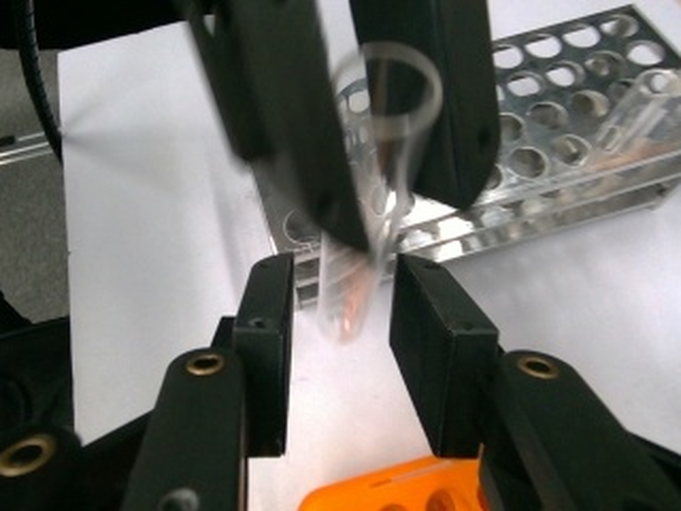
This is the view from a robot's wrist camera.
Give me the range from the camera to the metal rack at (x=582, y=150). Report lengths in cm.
Relative to the camera, the metal rack at (x=582, y=150) sits at a depth of 24.6 cm.
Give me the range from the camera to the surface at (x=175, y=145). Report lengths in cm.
Relative to the camera, the surface at (x=175, y=145) sits at a depth of 33.8 cm.
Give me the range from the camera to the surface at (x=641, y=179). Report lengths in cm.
Relative to the camera, the surface at (x=641, y=179) sits at a depth of 27.2 cm.
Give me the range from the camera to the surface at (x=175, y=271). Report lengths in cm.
Relative to the camera, the surface at (x=175, y=271) sits at a depth of 29.4 cm.
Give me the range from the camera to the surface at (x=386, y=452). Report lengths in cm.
Relative to the camera, the surface at (x=386, y=452) sits at a depth of 24.9 cm.
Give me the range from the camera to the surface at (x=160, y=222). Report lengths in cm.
Relative to the camera, the surface at (x=160, y=222) sits at a depth of 31.0 cm.
